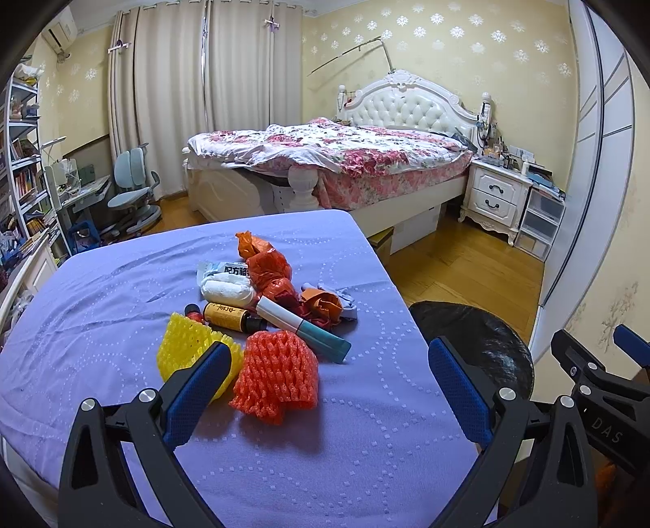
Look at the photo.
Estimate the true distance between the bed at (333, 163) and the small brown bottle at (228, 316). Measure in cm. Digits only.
64
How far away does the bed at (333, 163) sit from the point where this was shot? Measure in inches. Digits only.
29
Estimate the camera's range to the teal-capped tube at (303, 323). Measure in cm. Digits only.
22
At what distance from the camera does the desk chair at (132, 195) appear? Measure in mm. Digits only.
1659
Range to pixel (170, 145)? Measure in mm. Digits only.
2077
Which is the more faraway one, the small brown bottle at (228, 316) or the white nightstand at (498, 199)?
white nightstand
